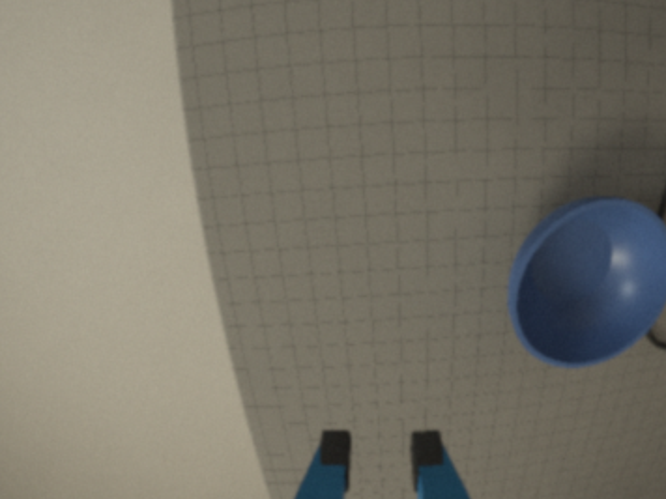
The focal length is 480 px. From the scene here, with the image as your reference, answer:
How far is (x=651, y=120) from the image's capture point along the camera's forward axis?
0.678ft

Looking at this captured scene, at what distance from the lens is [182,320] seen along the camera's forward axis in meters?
1.113

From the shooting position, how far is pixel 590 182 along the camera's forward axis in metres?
0.222

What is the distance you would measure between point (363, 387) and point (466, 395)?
63mm

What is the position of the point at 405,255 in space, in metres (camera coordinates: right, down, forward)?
(0.036, 0.003, 0.243)

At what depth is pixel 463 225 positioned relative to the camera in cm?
23.5

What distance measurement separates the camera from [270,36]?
20.3 cm

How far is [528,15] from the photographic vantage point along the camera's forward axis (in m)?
0.193

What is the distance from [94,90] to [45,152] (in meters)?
0.197

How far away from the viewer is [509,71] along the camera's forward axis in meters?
0.204

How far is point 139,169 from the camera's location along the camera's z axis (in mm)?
969

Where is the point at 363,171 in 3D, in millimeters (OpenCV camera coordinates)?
(14, -37, 227)
